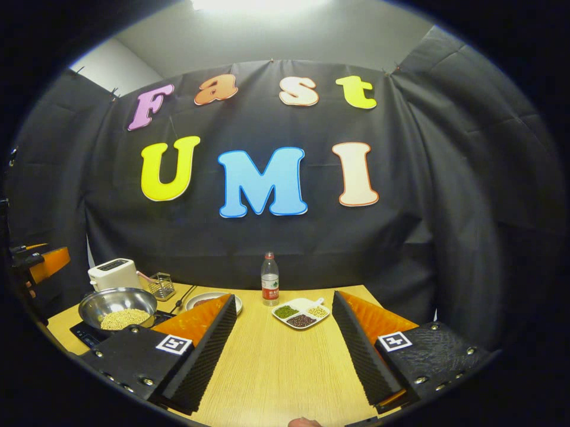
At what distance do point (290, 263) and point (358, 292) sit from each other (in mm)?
307

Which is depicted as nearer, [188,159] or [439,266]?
[439,266]

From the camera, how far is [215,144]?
722mm

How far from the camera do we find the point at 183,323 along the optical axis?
8.7 cm

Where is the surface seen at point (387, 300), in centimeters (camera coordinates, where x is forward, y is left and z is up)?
(68.4, -46.6, -44.4)

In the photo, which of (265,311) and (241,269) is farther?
(241,269)

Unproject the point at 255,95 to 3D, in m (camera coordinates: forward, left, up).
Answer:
(0.716, 0.132, 0.621)

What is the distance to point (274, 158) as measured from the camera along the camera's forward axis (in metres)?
0.720

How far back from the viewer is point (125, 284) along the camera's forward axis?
490 mm

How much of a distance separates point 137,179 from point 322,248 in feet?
3.042

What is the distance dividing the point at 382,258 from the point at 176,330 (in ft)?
2.618

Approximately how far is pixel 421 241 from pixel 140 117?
153.4 cm

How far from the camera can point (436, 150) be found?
21.90 inches

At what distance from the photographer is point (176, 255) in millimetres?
729

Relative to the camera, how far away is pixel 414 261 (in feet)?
2.121

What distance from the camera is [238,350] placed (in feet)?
1.188

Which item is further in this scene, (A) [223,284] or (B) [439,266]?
(A) [223,284]
